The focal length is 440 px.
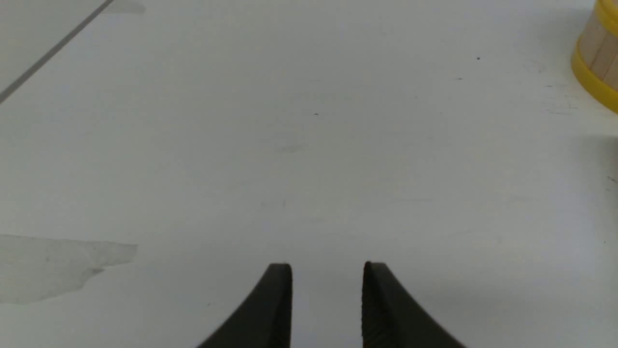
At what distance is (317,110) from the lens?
369 millimetres

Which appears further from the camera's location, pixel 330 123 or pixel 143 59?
pixel 143 59

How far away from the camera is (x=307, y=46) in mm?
450

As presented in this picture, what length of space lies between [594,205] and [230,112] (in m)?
0.277

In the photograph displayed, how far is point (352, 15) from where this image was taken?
19.72 inches

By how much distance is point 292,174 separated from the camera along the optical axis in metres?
0.314

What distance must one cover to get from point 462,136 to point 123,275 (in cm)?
26.2

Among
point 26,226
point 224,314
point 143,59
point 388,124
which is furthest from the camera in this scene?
point 143,59

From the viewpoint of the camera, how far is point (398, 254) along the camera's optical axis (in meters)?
0.264

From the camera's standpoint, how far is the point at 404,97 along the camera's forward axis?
0.384m

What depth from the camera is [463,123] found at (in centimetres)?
35.7

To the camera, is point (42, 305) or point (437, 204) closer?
point (42, 305)

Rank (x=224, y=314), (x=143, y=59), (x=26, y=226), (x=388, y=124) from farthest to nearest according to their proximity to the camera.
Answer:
(x=143, y=59) → (x=388, y=124) → (x=26, y=226) → (x=224, y=314)

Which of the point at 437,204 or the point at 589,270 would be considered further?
the point at 437,204

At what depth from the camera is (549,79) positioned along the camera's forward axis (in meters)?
0.406

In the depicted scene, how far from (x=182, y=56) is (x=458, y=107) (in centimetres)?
26.6

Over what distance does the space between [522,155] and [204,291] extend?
24.6 centimetres

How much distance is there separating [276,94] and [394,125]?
108mm

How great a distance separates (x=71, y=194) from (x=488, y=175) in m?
0.291

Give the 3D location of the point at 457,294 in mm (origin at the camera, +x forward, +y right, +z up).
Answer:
(246, 82, -65)

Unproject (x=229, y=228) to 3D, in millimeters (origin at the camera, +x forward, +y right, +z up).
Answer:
(279, -53, -32)

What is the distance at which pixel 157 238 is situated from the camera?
27.4 cm

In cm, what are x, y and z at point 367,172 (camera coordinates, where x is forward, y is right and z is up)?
(31.6, 4.0, 0.5)
